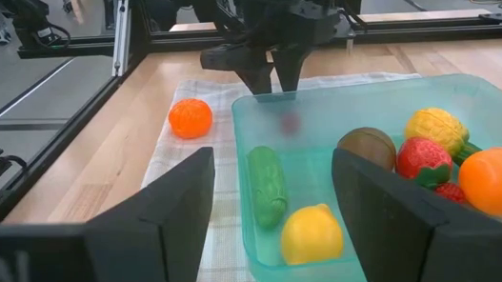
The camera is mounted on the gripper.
Suppose the lemon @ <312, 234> stays put and the yellow bumpy fruit @ <432, 125> gets nudged toward it. Seen from the camera, does the yellow bumpy fruit @ <432, 125> slide right or left?
1) left 2) right
Answer: 1) left
Would a right-to-left scan of this photo reach the orange @ <190, 116> before the lemon?
1) yes 2) no
Answer: 2) no
If this photo were flipped upside down, would the orange @ <190, 116> appear below the lemon?
1) yes 2) no
Answer: 1) yes
With 12 o'clock as straight ahead, which is closer to the direction of the yellow bumpy fruit @ <432, 125> for a viewer at the camera looking where it looks: 3 o'clock or 9 o'clock?
1) 9 o'clock 2) 3 o'clock
Answer: 2) 3 o'clock
Stretching a string straight from the camera to each, which of the orange @ <190, 116> or the lemon needs more string?
1) the lemon 2) the orange
Answer: 2) the orange
